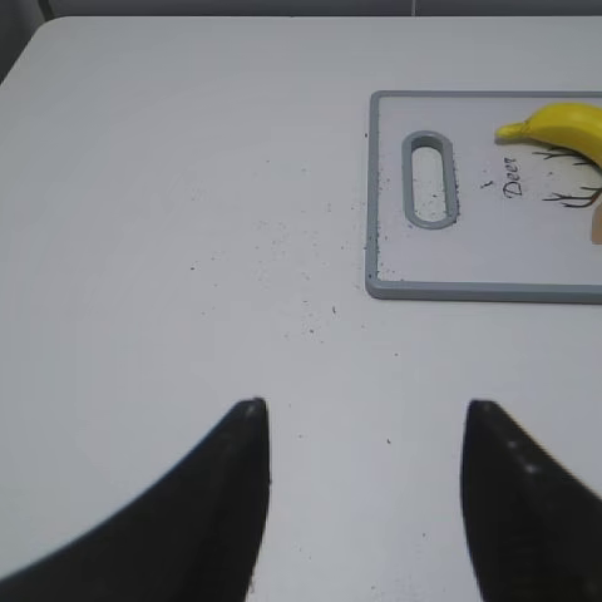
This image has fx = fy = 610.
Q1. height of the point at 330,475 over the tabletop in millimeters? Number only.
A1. 0

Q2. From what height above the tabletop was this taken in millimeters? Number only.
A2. 317

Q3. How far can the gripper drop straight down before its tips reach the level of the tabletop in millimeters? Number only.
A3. 204

